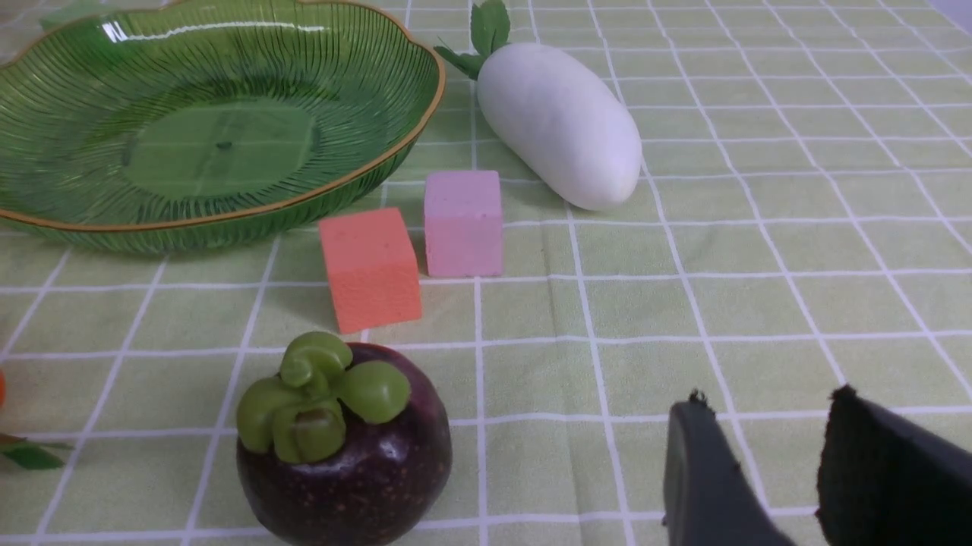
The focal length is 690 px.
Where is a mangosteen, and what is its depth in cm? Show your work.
Location: (342, 419)
Opposite edges: (238, 439), (450, 439)
Apparent size = 450 - 238 = 212 px
Real size ≈ 6.3 cm
Depth = focal length · real size / apparent size = 690 · 6.3 / 212 = 20.5 cm
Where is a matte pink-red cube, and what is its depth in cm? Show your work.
Location: (464, 202)
Opposite edges: (462, 170), (465, 276)
Apparent size = √((465 - 462)² + (276 - 170)²) = 106 px
Real size ≈ 4.8 cm
Depth = focal length · real size / apparent size = 690 · 4.8 / 106 = 31.2 cm
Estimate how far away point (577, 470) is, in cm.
24.4
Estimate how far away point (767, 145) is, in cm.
39.7
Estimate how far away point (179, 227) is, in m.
0.284
